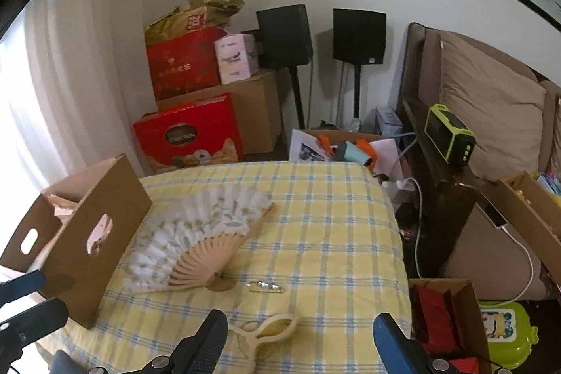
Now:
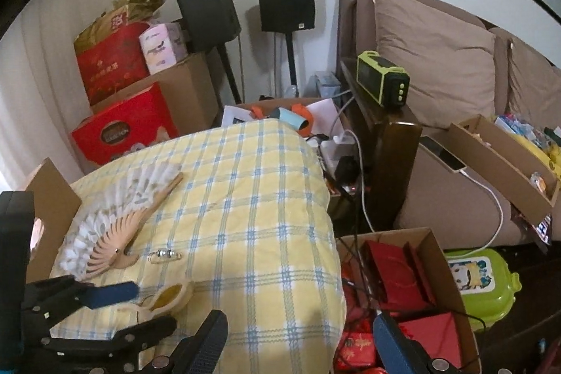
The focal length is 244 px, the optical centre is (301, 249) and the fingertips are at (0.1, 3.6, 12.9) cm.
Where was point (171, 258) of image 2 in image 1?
[273, 290]
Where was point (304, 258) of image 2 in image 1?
[392, 308]
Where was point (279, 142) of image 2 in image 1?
[366, 192]
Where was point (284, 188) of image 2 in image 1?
[375, 241]
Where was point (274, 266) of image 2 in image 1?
[370, 312]
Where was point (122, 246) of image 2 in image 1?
[218, 269]
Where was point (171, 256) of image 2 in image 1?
[273, 289]
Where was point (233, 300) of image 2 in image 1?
[335, 337]
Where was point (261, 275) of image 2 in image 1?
[359, 318]
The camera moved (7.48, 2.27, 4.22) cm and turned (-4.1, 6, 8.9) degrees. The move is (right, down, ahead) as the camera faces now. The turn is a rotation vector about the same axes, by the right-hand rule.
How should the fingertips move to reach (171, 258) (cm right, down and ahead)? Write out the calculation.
Match in image 1: (273, 290)
Lens distortion: too large to triangulate
Depth ~ 21.2 cm
Right of the camera ~ -12.5 cm
Down from the camera ~ 0.9 cm
Offset = (right, down, depth) - fingertips = (-12.5, 0.9, 21.2) - (0.1, 3.6, 12.9) = (-12.6, -2.7, 8.3) cm
Would closing now pinch that exact spot? no
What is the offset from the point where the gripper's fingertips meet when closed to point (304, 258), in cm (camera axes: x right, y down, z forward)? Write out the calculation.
Match in image 1: (392, 308)
Lens distortion: too large to triangulate
Depth ~ 20.6 cm
Right of the camera = (x - centre x) * depth / focal length = (304 - 301) * 20.6 / 244 = 0.3 cm
Down from the camera = (y - centre y) * depth / focal length = (258 - 249) * 20.6 / 244 = 0.8 cm
Offset = (right, down, depth) - fingertips = (0.3, 0.8, 20.6) - (0.1, 3.6, 12.9) = (0.2, -2.8, 7.7) cm
Would closing now pinch that exact spot? no
